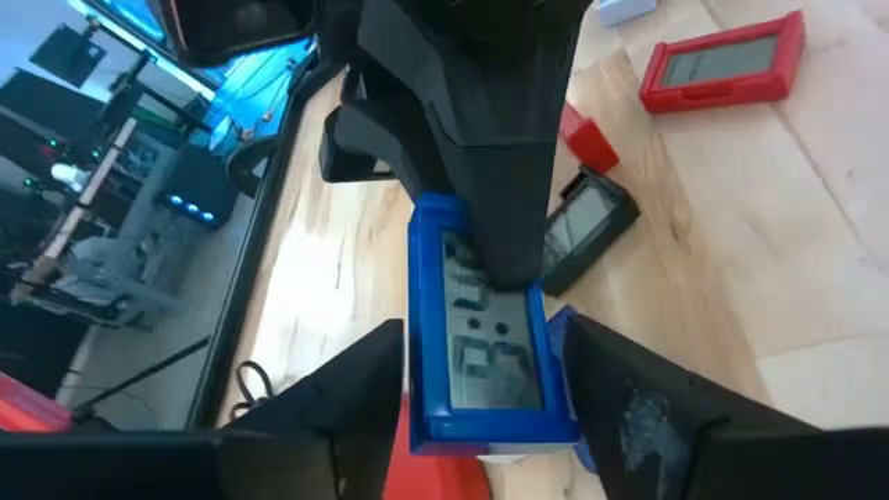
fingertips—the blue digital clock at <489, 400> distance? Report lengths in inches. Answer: Around 0.8 in, I'd say.
